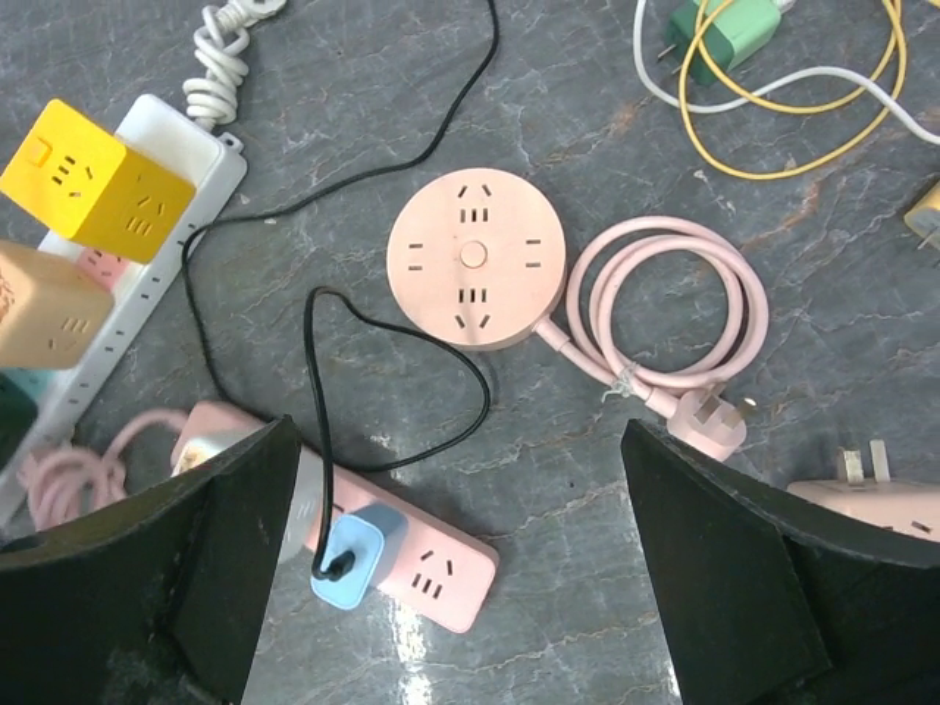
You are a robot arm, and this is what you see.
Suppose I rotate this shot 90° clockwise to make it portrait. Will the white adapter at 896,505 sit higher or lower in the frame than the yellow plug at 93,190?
Lower
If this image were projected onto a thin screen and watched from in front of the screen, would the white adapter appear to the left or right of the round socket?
Right
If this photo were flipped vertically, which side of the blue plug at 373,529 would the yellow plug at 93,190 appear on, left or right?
Left
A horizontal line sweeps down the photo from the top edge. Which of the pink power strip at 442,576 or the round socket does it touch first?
The round socket
